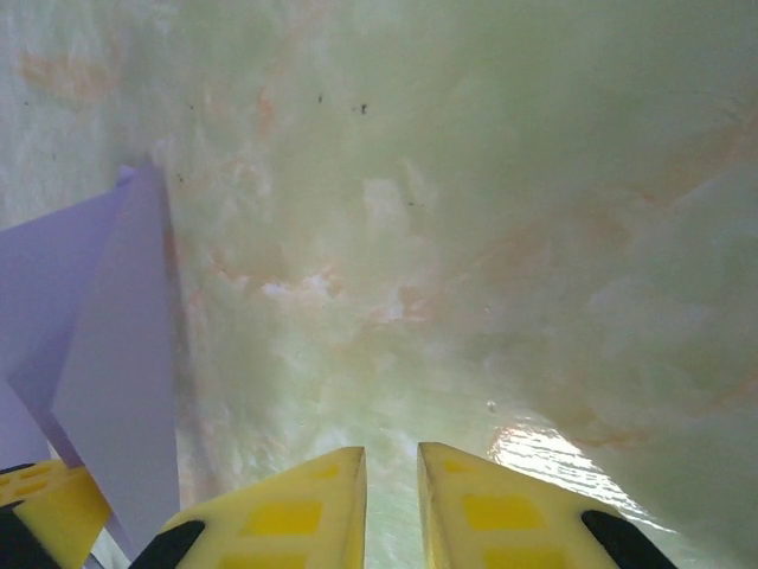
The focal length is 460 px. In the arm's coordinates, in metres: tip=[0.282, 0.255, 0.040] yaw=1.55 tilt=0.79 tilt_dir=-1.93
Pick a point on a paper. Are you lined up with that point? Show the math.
Paper: at (85, 334)
Spot straight below the gripper: (468, 417)
Gap right in the image ≈ -0.152 m
Gap up in the image ≈ 0.002 m
Image right, in the arm's axes = (cos(yaw), sin(yaw)) = (cos(1.55), sin(1.55)) = (0.021, 1.000)
Image up, in the arm's axes = (-sin(yaw), cos(yaw)) = (-1.000, 0.021)
Move = gap right × image right + gap up × image up = -0.152 × (0.021, 1.000) + 0.002 × (-1.000, 0.021) = (-0.005, -0.152) m
Goal = tip + move = (0.282, 0.255) + (-0.005, -0.152) = (0.277, 0.103) m
Length of the move = √((-0.005)² + (-0.152)²) = 0.152 m
Lined up (within 0.02 m)? 0.152 ≥ 0.02, so no
